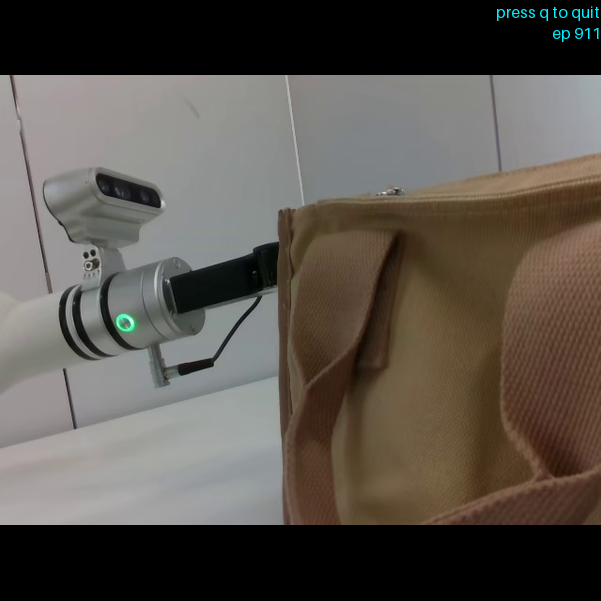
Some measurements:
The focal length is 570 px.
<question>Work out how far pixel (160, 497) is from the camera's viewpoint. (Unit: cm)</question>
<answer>52.1 cm</answer>
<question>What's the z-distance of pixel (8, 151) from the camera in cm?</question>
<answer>76.0 cm</answer>
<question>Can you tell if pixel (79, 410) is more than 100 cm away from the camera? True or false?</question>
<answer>False</answer>
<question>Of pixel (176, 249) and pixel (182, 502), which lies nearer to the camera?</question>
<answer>Pixel (182, 502)</answer>
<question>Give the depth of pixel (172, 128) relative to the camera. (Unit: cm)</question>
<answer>85.6 cm</answer>
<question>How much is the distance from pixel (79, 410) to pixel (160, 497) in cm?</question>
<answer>36.1 cm</answer>
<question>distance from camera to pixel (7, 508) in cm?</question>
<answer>54.3 cm</answer>
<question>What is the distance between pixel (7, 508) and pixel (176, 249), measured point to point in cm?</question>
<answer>43.7 cm</answer>
